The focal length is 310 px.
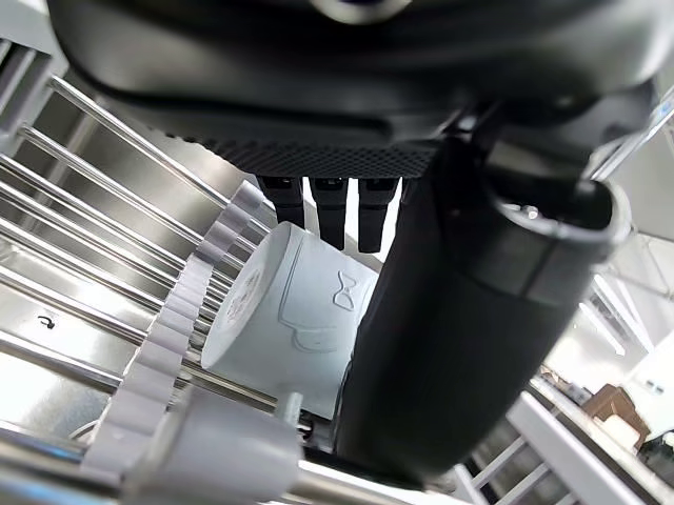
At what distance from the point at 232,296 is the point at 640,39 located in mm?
141

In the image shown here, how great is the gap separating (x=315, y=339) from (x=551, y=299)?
0.075 m

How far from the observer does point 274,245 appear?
0.125 metres

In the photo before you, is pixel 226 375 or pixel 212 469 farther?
pixel 226 375

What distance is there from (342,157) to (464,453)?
0.224 feet

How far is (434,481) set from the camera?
0.234 feet

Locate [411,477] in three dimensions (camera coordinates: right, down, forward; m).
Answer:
(0.013, 0.046, 0.069)

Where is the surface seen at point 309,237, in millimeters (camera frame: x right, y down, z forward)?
(-17, -12, 124)

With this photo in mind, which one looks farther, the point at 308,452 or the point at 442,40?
the point at 308,452

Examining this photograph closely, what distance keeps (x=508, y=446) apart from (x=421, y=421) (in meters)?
0.200

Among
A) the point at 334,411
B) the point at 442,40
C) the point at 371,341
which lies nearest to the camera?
the point at 442,40

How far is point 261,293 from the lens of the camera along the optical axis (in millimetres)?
108

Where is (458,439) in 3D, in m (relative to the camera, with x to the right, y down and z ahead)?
(0.021, 0.034, 0.062)

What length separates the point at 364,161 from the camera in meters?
0.073

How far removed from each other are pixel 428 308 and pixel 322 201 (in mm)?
90

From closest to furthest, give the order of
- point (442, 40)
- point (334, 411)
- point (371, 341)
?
1. point (442, 40)
2. point (371, 341)
3. point (334, 411)

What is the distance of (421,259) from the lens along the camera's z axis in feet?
0.171

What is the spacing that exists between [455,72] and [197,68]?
0.034m

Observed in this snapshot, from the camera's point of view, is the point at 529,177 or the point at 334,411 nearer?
the point at 529,177

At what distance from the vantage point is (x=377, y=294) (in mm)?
62

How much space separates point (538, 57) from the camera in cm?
3.9

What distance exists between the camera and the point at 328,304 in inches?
4.45

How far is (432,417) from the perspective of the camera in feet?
0.199
